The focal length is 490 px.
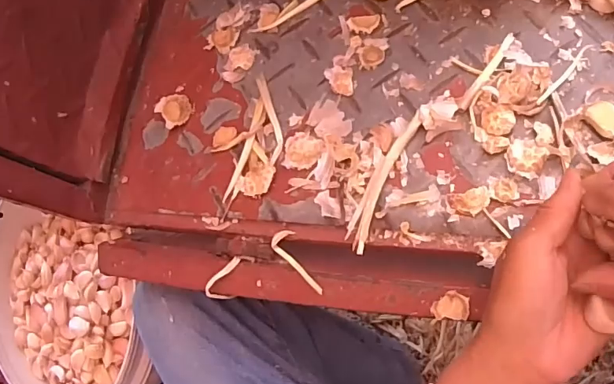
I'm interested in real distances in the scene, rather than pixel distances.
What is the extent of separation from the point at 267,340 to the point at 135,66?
0.841ft

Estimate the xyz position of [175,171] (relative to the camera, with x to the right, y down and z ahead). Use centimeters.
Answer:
(-10.3, -1.6, 36.5)

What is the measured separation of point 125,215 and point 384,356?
336 mm

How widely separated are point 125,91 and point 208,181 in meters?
0.112

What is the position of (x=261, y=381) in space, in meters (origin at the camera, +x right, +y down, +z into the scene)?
(-0.043, 0.150, 0.372)

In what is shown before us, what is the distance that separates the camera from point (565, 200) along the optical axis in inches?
8.62

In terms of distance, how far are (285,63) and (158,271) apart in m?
0.182

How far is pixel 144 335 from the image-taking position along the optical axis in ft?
1.286

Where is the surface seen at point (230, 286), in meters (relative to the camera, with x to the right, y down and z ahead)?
(-0.055, 0.064, 0.331)

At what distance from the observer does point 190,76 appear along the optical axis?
0.387 metres

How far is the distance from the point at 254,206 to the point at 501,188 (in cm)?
16.6

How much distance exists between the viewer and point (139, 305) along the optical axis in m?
0.395

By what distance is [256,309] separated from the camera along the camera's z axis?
1.377 ft

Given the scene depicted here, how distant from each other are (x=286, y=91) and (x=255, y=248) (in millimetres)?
117

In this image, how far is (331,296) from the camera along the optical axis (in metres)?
0.314

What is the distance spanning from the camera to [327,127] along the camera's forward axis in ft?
1.101

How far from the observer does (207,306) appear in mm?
385

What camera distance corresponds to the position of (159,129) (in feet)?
1.247
